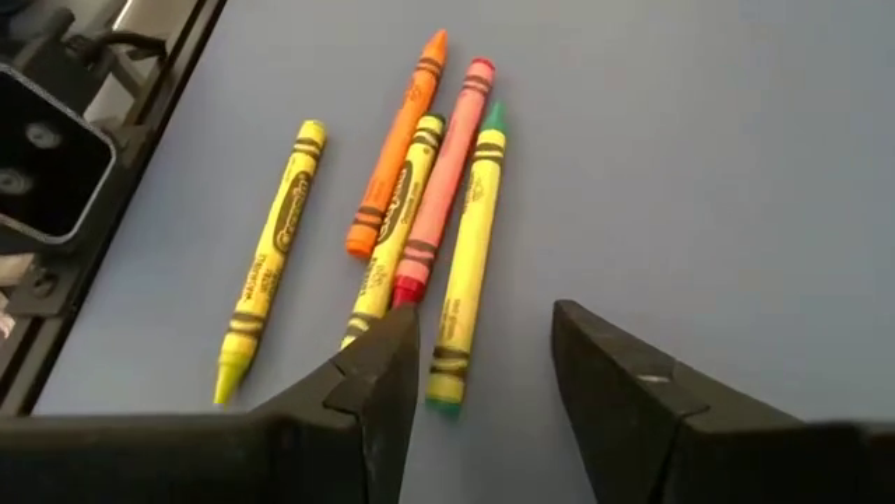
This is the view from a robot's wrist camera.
If the yellow crayon at pixel (277, 235) were nudged slightly to the left in the image, would the gap between it and the orange crayon at pixel (427, 74) in the photo shrink?
Answer:
no
If image x increased to the left instead, would the x of the yellow-green crayon at pixel (445, 387) minus the x of the yellow crayon at pixel (277, 235) be negative or positive?
Answer:
negative
Reading the photo as a north-up map, which of the yellow-green crayon at pixel (445, 387) or the yellow crayon at pixel (277, 235) would you reach first when walking in from its southern edge?
Answer:
the yellow-green crayon
